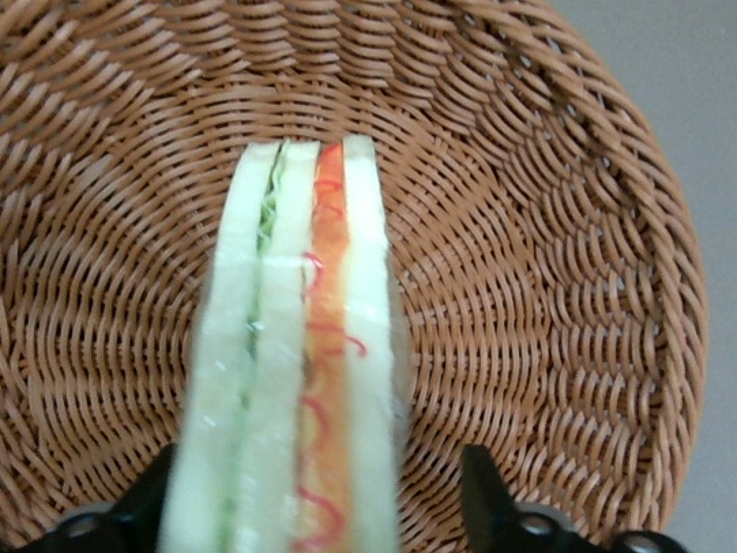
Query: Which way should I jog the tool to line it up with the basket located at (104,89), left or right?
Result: left
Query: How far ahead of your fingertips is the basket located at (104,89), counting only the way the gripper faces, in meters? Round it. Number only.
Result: 0.05
